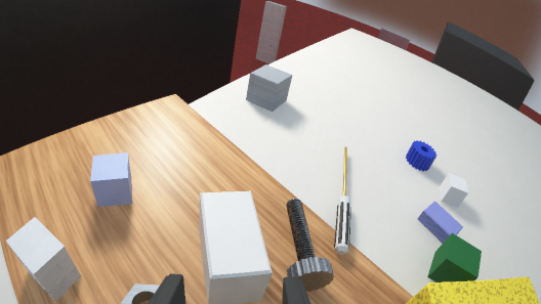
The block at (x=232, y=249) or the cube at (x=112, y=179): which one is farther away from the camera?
cube

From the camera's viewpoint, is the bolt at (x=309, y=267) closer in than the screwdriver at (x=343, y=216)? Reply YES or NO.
YES.

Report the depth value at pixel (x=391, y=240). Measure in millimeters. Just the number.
241

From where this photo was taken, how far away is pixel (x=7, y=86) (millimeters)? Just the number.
410

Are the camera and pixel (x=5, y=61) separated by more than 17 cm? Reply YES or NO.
YES.

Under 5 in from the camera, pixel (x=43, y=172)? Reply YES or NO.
NO.

